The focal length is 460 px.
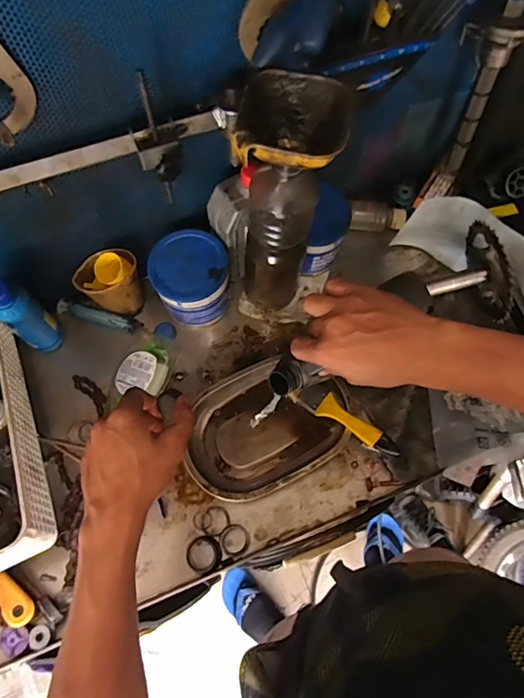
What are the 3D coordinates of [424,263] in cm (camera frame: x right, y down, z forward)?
(25.0, -13.1, 70.2)

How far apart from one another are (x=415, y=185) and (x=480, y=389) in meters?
0.478

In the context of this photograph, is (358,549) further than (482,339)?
Yes

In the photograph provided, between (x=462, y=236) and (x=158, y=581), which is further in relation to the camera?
(x=462, y=236)

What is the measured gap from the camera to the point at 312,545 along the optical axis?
2.730 ft

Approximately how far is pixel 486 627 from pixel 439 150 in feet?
2.081

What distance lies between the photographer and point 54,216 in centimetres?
53.2

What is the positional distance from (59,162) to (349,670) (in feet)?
1.729

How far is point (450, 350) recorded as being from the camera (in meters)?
0.371

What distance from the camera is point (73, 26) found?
38.5 cm

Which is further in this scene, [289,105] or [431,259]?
[431,259]

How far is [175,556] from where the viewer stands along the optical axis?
543 millimetres

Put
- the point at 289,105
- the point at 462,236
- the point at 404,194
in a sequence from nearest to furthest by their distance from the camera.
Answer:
the point at 289,105 < the point at 462,236 < the point at 404,194

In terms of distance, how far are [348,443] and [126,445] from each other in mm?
309

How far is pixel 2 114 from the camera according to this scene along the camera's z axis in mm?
409

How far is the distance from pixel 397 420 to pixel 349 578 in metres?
0.196

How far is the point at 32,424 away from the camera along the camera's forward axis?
552 mm

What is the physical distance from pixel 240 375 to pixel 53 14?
1.371ft

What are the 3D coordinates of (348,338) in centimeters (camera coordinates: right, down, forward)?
(7.6, -0.9, 40.0)

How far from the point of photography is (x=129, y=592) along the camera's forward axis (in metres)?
0.370

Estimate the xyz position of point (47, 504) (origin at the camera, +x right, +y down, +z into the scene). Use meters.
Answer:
(-0.238, 0.173, 0.507)

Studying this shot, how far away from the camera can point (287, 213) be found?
0.468m

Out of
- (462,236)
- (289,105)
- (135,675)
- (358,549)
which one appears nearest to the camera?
(135,675)
